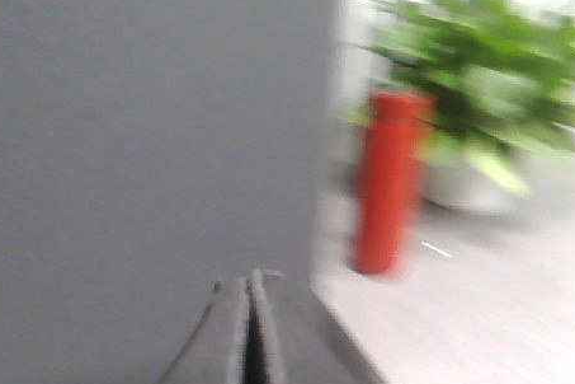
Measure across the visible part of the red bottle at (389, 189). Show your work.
True size ~ 21.2 cm
Edge pixels: (378, 272), (402, 92)
Size in the image = sqrt((402 - 378)**2 + (272 - 92)**2) = 182 px
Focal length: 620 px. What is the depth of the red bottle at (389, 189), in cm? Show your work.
Depth = focal length * true size / size in the image = 620 * 21.2 / 182 = 72.2 cm
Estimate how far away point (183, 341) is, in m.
0.407
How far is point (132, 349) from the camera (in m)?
0.397
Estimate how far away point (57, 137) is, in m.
0.337
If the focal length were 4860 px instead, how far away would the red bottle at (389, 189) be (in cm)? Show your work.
Depth = focal length * true size / size in the image = 4860 * 21.2 / 182 = 566.1 cm
